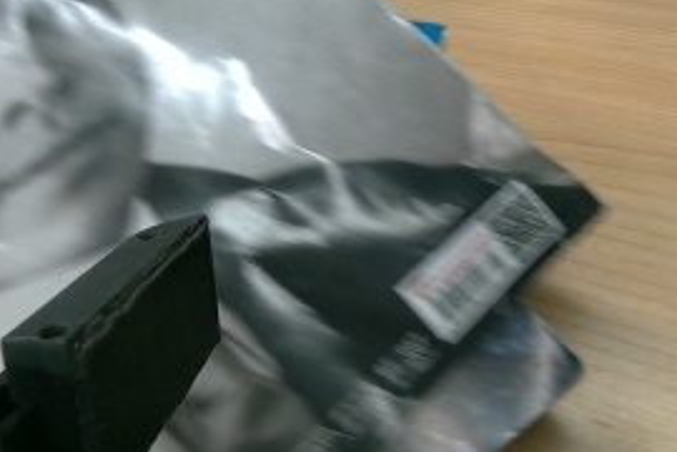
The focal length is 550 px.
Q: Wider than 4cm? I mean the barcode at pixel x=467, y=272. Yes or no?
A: No
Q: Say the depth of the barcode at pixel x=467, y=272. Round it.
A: 12cm
